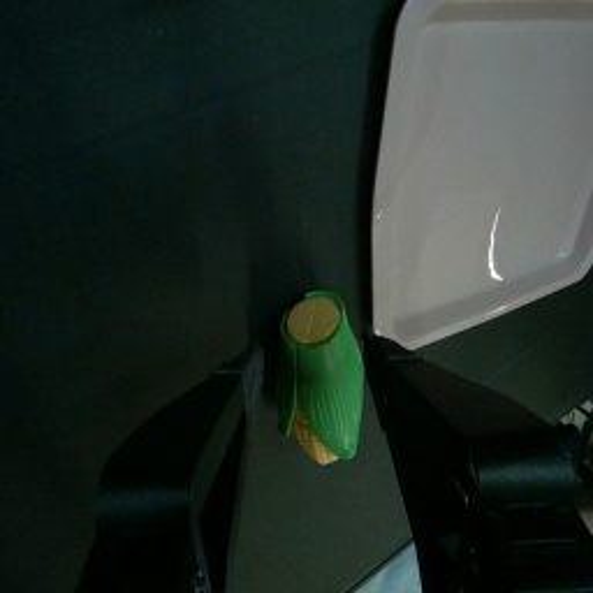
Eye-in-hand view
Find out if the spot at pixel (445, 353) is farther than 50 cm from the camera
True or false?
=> False.
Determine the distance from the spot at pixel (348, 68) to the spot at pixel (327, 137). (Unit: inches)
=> Approximately 0.9 in.
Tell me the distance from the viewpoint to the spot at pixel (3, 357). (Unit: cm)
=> It's roughly 14.3 cm from the lens.
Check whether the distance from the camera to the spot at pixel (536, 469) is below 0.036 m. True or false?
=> False.
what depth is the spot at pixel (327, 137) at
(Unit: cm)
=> The camera is 16.7 cm from the spot at pixel (327, 137).
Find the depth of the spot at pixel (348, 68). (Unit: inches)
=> I'd estimate 6.3 in.
